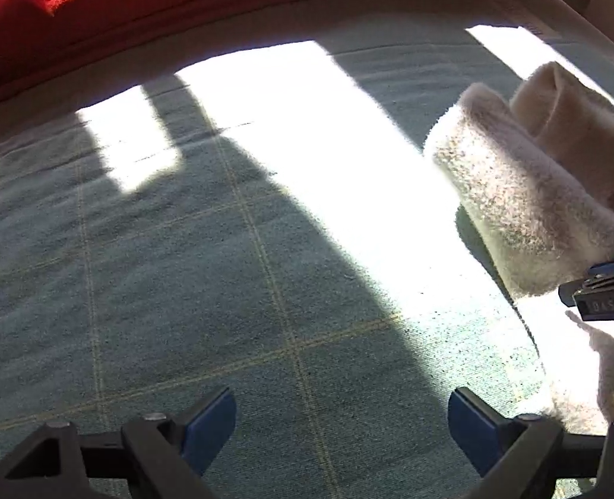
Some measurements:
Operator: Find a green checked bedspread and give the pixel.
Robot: (169, 275)
